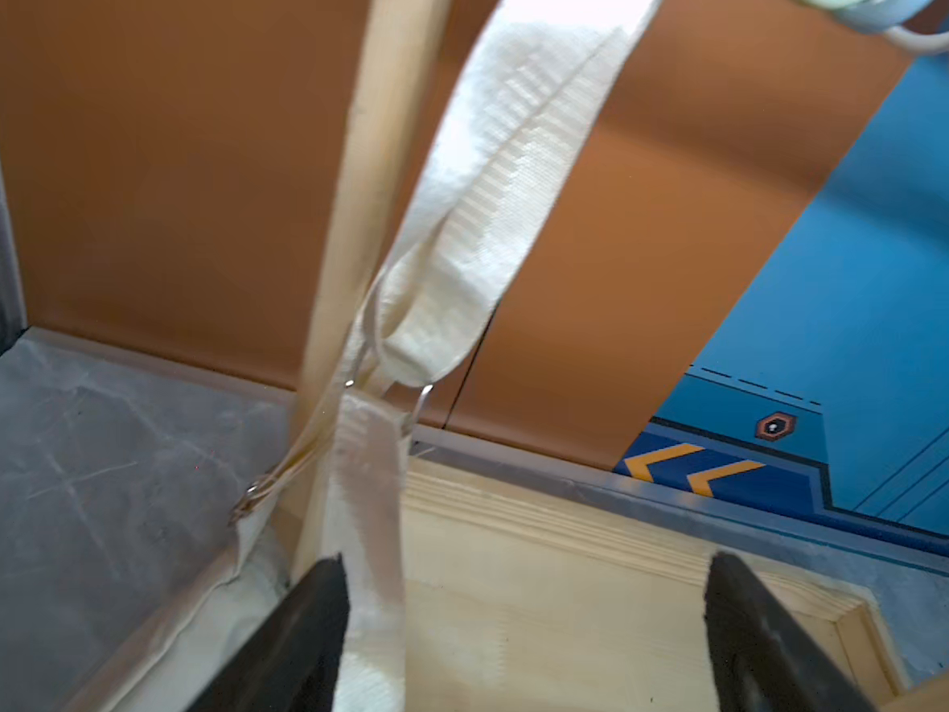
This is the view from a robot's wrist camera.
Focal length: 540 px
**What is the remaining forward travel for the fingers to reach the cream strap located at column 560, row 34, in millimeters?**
101 mm

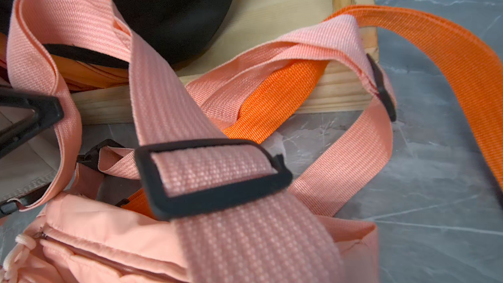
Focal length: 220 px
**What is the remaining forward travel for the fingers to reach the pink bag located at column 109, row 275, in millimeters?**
28 mm

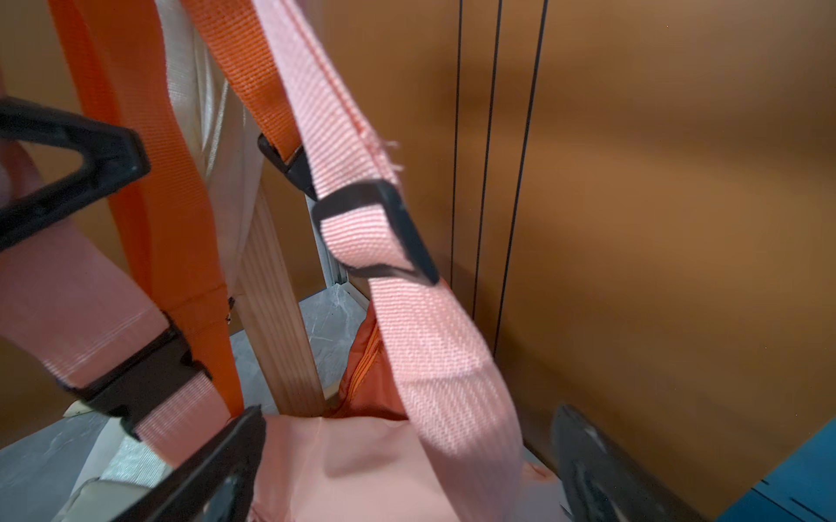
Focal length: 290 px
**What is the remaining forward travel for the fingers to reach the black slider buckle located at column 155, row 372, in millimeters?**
39 mm

